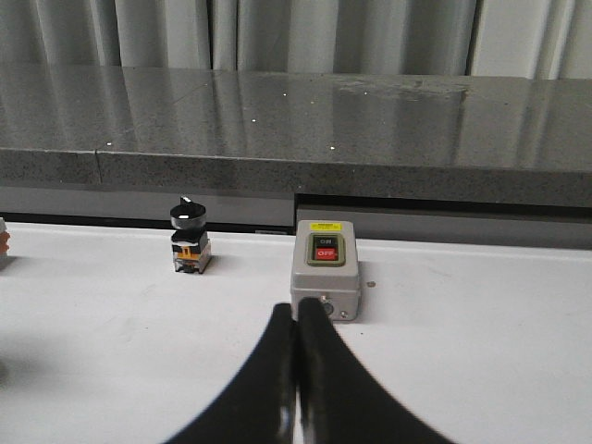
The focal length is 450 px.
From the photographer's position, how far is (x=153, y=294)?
434 mm

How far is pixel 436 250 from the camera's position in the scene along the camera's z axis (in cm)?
51.3

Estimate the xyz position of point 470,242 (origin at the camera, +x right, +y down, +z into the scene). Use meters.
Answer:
(0.205, 0.036, 0.529)

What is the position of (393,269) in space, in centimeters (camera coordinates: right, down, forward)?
(10.5, 6.1, 47.5)

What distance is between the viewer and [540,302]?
1.408ft

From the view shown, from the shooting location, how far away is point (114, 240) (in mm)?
527

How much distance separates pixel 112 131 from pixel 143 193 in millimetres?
107

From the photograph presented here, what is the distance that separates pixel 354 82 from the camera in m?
0.954

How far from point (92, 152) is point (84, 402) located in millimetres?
286

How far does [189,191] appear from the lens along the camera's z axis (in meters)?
0.524

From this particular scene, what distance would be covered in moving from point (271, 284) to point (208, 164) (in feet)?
0.501

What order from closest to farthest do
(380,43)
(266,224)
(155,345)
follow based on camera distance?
1. (155,345)
2. (266,224)
3. (380,43)

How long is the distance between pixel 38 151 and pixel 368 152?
37.1 cm

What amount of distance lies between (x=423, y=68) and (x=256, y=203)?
748 millimetres

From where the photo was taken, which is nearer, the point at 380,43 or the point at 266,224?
the point at 266,224

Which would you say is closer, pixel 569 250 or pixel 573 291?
pixel 573 291

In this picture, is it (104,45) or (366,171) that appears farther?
(104,45)

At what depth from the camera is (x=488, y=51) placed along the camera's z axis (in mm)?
1036

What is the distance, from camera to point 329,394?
72mm

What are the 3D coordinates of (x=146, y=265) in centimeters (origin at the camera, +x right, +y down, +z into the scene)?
(-15.4, 5.7, 47.9)

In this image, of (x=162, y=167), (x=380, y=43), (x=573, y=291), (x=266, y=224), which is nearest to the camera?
(x=573, y=291)

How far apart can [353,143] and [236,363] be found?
0.306 meters

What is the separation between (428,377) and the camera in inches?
13.50
